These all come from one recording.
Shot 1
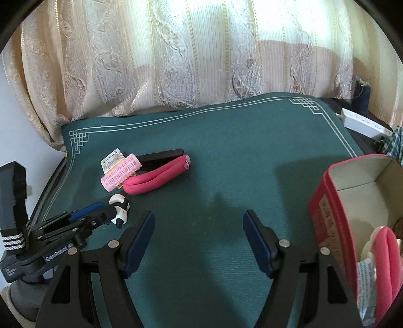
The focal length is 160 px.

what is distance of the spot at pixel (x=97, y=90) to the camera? 28 cm
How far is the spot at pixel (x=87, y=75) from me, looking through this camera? 26 cm
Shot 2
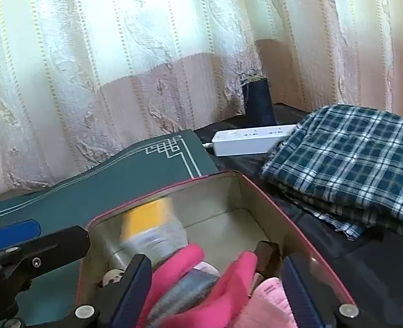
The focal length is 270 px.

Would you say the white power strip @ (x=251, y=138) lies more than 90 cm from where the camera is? No
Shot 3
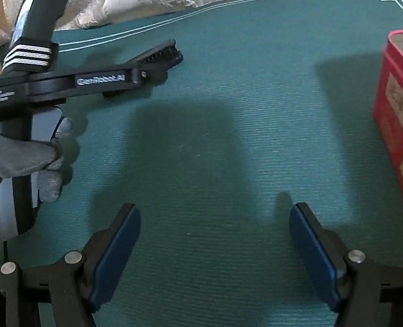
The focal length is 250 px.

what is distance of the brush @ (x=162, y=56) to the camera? 24 cm
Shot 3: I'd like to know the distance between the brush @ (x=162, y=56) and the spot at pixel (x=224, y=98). 10 cm
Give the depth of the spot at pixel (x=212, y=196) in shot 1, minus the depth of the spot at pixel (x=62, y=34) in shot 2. -18 cm
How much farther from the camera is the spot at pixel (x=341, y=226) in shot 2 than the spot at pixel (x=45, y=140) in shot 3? 7 cm
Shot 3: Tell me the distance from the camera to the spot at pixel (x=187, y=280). 12 cm
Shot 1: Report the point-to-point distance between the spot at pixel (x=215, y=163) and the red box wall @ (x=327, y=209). 17 cm
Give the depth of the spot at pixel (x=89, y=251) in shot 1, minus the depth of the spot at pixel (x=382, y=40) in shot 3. -11 cm
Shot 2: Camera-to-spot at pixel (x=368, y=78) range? 57 cm
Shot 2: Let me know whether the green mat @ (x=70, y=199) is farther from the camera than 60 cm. No
